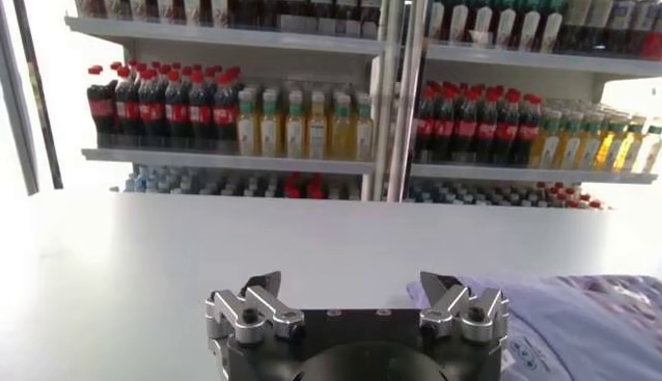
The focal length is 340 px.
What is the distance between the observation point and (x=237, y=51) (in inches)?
50.40

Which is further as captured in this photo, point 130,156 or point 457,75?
point 457,75

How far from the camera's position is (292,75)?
1330mm

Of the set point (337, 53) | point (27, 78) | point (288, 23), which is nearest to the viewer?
point (288, 23)

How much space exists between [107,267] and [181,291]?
3.79 inches

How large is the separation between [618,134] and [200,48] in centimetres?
147.9

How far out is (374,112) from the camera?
1.073 metres

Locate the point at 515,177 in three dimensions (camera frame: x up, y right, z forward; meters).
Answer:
(0.044, 0.609, 1.127)

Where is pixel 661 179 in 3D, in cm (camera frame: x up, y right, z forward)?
(4.0, 114.9, 118.2)

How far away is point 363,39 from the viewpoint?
3.204ft

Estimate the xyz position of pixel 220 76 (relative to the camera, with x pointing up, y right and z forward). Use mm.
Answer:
(339, -330, 1022)

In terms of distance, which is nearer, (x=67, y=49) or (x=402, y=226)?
(x=402, y=226)

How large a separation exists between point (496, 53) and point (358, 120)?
45.1 centimetres

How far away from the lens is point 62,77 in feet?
4.843

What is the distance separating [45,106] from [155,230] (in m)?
0.748

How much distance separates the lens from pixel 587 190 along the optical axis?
1.335 m

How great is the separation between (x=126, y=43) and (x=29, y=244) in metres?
1.134

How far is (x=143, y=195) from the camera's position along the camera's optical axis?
1.763ft

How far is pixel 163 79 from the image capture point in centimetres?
102.5

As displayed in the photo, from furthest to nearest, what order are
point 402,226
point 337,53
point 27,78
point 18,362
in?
point 27,78 > point 337,53 > point 402,226 > point 18,362

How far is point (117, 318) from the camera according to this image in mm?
298

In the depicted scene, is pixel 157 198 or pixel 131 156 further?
pixel 131 156

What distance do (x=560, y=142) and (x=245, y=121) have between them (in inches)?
40.22
